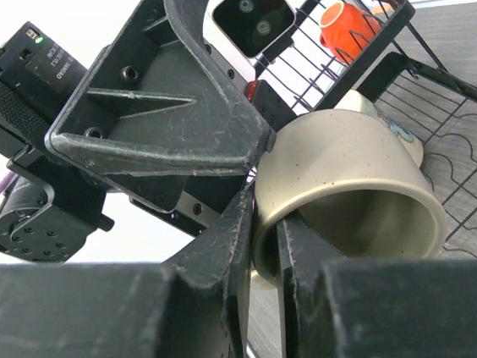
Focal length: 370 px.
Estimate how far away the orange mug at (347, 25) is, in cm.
42.3
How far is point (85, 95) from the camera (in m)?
0.13
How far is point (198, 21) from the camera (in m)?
0.15
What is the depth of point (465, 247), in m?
0.43
